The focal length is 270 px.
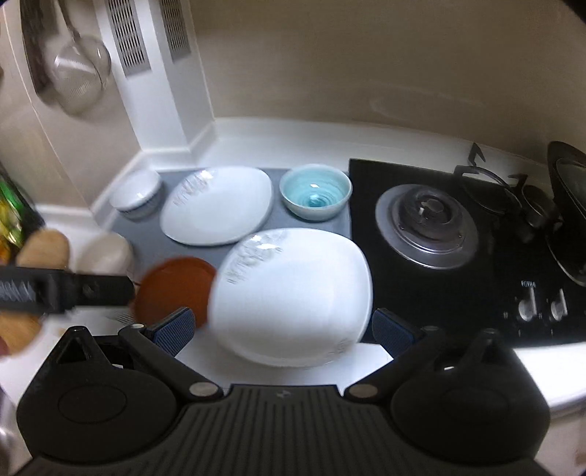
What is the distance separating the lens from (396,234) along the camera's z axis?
17.07 inches

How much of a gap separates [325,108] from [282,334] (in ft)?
1.69

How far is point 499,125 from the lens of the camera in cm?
47.9

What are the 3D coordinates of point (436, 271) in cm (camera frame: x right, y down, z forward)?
(23.7, 4.4, 38.6)

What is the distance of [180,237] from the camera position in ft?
1.45

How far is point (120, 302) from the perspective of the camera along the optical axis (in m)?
0.16

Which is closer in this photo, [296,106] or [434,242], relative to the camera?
[434,242]

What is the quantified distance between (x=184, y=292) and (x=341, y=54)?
0.56 metres

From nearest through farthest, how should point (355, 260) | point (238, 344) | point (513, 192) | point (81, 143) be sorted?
1. point (238, 344)
2. point (355, 260)
3. point (81, 143)
4. point (513, 192)

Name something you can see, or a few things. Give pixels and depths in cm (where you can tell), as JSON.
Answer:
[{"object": "cream bowl", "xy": [106, 253], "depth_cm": 40.2}, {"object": "turquoise bowl", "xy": [316, 192], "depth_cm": 50.2}, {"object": "dark wok", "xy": [571, 205]}, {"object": "white counter", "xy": [227, 147], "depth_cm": 66.2}, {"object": "wall vents", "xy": [128, 37], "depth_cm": 36.5}, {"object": "grey mat", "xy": [154, 231], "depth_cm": 48.5}]

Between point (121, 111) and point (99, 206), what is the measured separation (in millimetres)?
228

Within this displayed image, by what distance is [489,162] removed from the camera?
529 mm

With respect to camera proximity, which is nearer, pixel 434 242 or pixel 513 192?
pixel 434 242

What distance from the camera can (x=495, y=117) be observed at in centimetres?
46.7

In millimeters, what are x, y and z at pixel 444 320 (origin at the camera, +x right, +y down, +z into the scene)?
(227, 110, 334)

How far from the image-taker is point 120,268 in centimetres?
38.7

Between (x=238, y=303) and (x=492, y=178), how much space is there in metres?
0.65

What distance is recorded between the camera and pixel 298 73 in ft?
1.75
